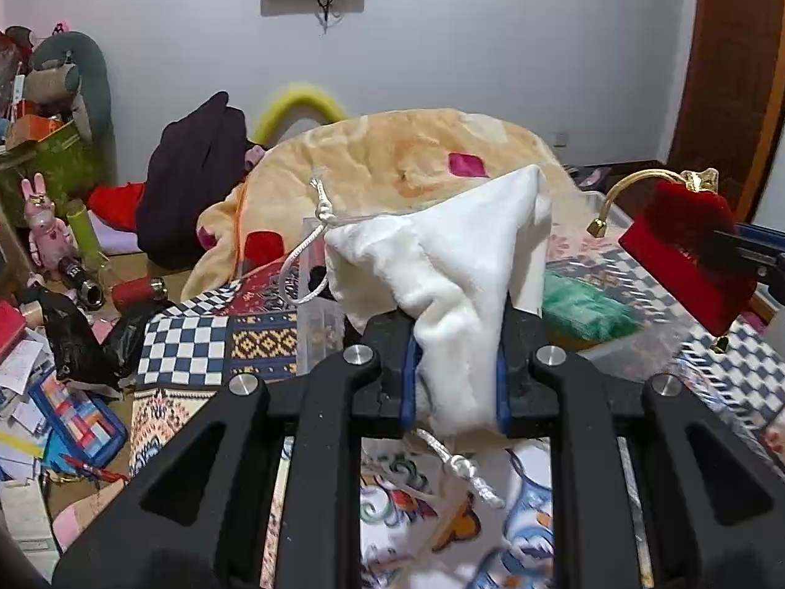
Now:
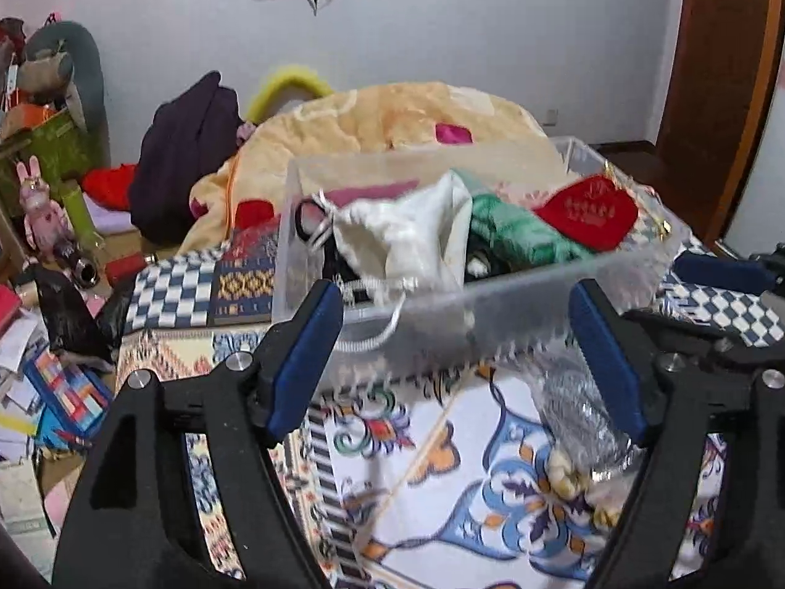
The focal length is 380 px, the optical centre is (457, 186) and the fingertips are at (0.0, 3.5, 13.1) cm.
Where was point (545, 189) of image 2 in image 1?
[566, 234]
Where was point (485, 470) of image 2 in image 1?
[505, 537]
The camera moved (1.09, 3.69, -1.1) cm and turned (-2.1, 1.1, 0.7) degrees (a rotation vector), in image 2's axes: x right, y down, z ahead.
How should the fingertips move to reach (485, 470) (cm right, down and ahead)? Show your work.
In image 1: (505, 537)
Lens distortion: too large to triangulate
Depth ≈ 15.6 cm
Right of the camera ≈ 1.5 cm
Down from the camera ≈ 14.6 cm
Offset = (right, down, depth) - fingertips = (1.5, 14.6, 15.6) - (0.0, 3.5, 13.1) = (1.5, 11.1, 2.5) cm
Between the fingers? no
